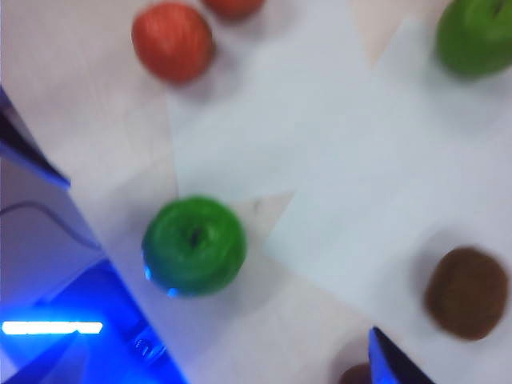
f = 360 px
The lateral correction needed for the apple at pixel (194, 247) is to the left.
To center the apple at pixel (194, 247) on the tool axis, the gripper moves 1.6 in left and 3.5 in down.
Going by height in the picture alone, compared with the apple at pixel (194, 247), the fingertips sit lower.
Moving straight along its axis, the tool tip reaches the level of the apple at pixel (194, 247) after 5.4 in.
